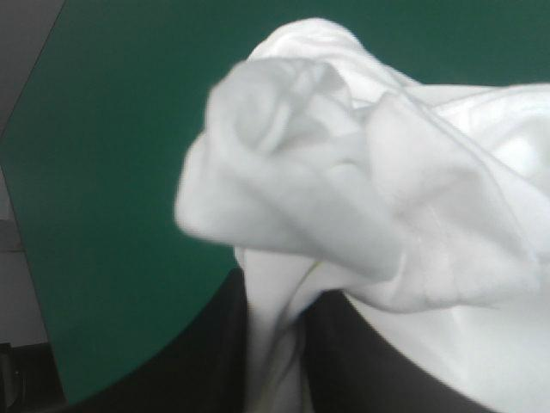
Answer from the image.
**Straight-line distance, the point at column 250, row 330 to the point at column 416, row 388? (in millimetres) Leave out the unit.**
40

**Distance to the point at column 171, row 141 exceeds distance to the point at column 250, row 330 by how much? (in millimetres) Leave out the unit.**
248

**What's the as-the-crow-flies distance from the point at column 235, row 61 to the point at column 195, row 121? (in millimetres) Leave out the unit.**
56

